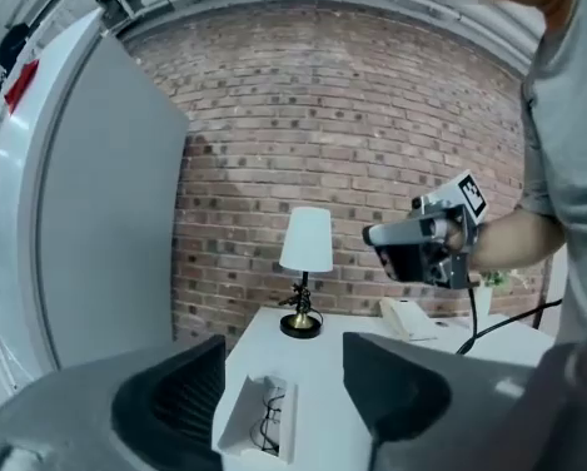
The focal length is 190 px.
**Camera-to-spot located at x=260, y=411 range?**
The spot located at x=260, y=411 lies at roughly 24.4 centimetres from the camera.

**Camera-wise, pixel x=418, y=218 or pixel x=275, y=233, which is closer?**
Of pixel x=418, y=218 and pixel x=275, y=233, nearest the camera position is pixel x=418, y=218.

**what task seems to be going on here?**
someone seems to be using hand-held grippers to work with things on a white table, though the exact task isn't clear.

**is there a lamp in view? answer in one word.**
yes

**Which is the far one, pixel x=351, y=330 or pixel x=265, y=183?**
For pixel x=351, y=330 versus pixel x=265, y=183, the deeper object is pixel x=265, y=183.

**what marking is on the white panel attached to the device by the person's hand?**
it has a black and white square marker that looks a bit like a simple qr code.

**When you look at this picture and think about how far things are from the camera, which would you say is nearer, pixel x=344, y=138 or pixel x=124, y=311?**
Depth-wise, of pixel x=344, y=138 and pixel x=124, y=311, the nearer is pixel x=124, y=311.

